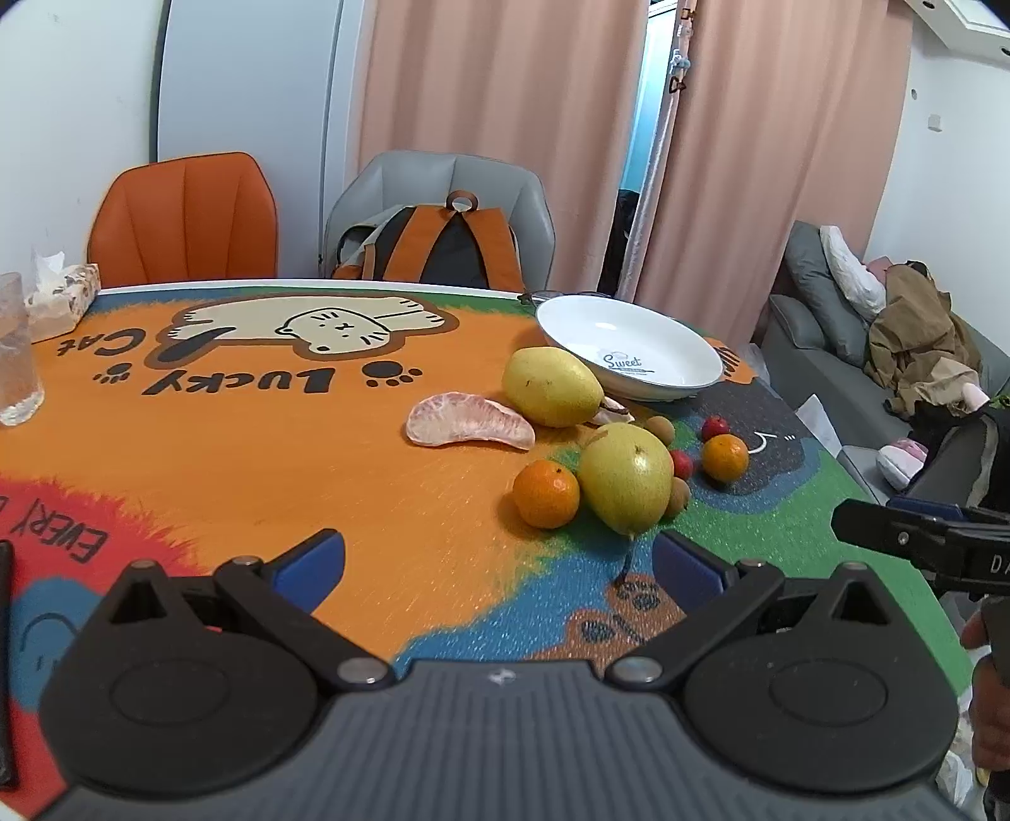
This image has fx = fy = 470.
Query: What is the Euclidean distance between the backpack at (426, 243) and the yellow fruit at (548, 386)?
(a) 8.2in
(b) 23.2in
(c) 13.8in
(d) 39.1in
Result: (b) 23.2in
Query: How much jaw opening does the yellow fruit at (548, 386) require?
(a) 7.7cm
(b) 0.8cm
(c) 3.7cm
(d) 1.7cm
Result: (a) 7.7cm
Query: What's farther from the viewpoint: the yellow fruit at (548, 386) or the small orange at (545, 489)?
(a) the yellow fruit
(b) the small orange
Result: (a) the yellow fruit
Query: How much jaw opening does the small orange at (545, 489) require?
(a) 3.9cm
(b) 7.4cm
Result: (a) 3.9cm
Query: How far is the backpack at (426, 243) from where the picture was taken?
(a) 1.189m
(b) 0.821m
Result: (b) 0.821m
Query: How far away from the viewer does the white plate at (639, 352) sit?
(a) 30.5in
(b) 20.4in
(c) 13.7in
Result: (b) 20.4in
